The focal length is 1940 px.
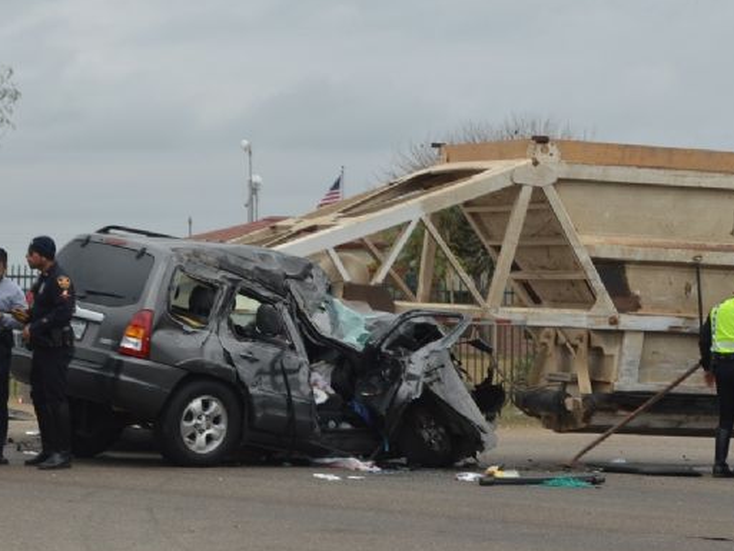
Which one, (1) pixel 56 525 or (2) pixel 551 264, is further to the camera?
(2) pixel 551 264

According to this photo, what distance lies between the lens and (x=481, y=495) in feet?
45.8

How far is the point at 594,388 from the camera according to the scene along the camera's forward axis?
17.7m

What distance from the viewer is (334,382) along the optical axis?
629 inches

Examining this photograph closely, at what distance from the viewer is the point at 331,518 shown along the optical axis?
12038mm

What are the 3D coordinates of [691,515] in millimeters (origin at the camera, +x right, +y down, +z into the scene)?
(2199, 1630, 13049)

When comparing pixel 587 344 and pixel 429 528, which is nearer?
pixel 429 528

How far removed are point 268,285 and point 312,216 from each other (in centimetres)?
262

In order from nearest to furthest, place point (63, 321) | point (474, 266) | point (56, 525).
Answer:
point (56, 525) → point (63, 321) → point (474, 266)

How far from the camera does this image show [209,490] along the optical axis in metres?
13.5

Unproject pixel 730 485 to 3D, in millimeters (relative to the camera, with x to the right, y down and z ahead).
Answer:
(3041, 1763, 16101)

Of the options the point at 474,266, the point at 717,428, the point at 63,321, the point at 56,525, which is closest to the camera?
the point at 56,525

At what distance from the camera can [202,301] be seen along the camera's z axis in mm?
15539

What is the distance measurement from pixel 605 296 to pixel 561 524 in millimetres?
5584

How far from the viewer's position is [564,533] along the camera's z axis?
38.4 ft

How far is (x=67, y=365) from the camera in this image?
14.9 metres

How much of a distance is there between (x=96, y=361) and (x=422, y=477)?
2.71 m

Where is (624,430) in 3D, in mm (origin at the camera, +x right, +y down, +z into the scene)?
(2359, 1418, 17669)

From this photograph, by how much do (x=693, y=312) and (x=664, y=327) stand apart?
448 mm

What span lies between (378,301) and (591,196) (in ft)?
7.24

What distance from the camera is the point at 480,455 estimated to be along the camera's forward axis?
62.0 ft

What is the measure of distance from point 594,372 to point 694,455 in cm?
423
